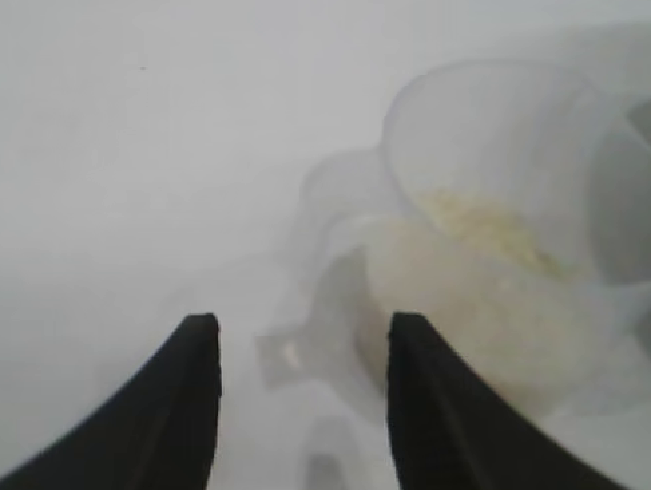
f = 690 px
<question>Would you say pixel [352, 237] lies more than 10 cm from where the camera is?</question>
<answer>yes</answer>
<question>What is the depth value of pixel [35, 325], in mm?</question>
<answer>201 mm</answer>
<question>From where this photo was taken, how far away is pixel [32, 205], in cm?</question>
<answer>23.1 cm</answer>
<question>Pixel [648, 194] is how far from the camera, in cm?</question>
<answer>26.7 cm</answer>
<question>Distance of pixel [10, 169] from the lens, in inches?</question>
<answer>9.5 in</answer>
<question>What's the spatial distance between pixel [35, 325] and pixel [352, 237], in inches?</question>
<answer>4.1 in</answer>
